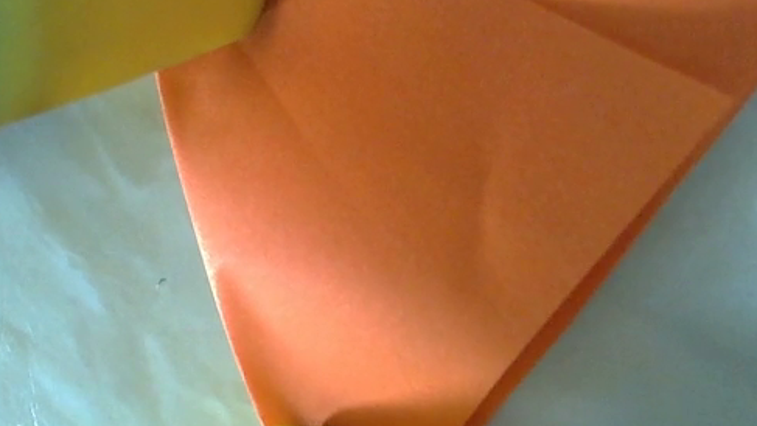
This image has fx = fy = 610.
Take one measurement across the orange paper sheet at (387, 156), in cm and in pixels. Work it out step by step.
True size ≈ 6.6 cm
Edges: (176, 156), (695, 156)
Size in pixels = 695 - 176 = 519 px
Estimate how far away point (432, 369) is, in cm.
8.1
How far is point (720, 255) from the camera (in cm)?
6.4
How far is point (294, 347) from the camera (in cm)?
8.9
